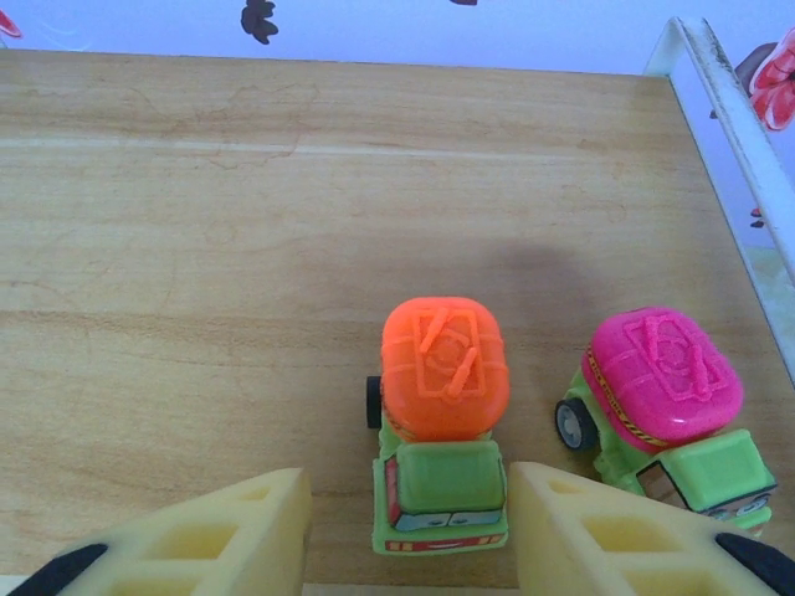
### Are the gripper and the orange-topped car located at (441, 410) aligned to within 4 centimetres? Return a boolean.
True

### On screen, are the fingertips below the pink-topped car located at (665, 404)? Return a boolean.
True

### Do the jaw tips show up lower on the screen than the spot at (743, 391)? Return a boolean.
True

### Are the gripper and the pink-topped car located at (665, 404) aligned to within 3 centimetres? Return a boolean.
False

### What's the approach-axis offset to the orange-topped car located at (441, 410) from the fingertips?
0.5 centimetres

